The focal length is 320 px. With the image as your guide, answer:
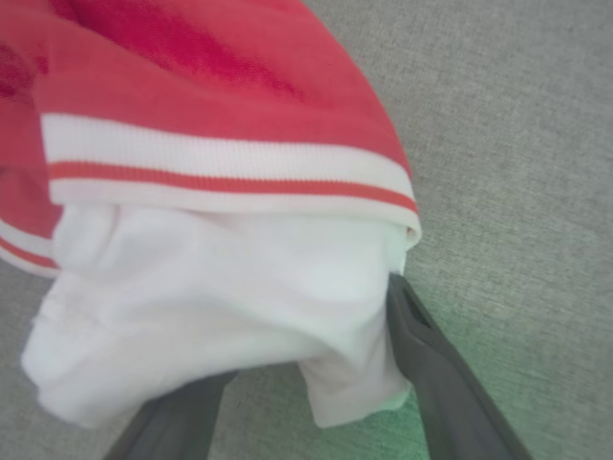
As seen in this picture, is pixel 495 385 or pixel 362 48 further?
pixel 362 48

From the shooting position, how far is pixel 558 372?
99mm

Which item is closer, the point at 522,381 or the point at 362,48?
the point at 522,381

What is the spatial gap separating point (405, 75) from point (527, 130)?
0.05 meters

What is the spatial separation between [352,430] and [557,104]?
5.44 inches

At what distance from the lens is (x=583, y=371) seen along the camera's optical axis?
98mm

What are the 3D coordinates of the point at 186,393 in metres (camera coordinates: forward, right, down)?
(0.066, -0.025, 0.034)

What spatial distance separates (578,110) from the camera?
0.378 feet

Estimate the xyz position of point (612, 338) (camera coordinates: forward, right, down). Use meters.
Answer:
(0.100, 0.102, 0.036)

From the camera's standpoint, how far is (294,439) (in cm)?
10.1

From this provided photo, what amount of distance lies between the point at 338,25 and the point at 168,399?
13.4 centimetres

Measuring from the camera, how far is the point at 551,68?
0.12 metres

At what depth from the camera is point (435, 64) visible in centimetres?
11.8

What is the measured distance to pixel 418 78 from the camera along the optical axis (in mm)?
117

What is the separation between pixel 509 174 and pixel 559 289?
0.04 m

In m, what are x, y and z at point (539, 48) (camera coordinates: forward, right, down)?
(0.121, 0.093, -0.072)

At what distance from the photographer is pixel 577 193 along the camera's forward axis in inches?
4.27

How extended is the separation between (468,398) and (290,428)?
6.2 cm

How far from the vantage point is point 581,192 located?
109 mm

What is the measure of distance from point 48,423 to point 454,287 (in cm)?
14.5
